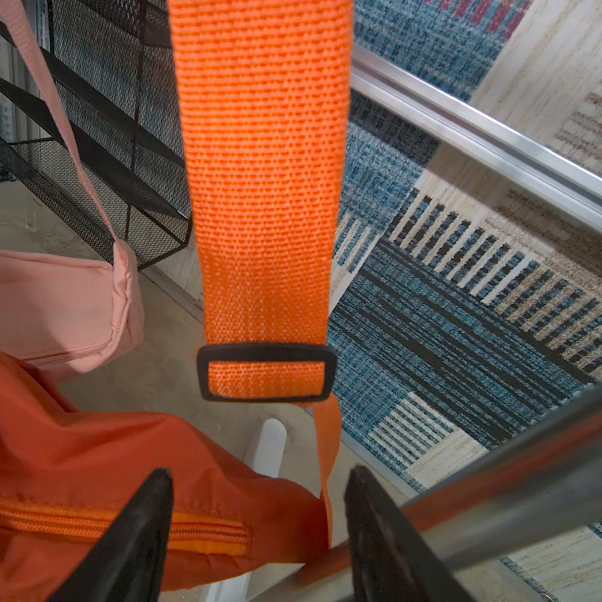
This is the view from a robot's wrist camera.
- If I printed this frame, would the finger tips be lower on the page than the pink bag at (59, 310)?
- Yes
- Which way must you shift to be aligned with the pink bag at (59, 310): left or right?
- Left
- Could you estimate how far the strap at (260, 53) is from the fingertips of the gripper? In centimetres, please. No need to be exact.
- 10 centimetres
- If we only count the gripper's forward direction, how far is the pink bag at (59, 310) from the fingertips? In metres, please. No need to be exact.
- 0.19 metres
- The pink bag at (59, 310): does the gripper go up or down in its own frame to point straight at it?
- Down
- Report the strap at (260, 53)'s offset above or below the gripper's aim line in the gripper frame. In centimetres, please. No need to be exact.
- 10 centimetres up
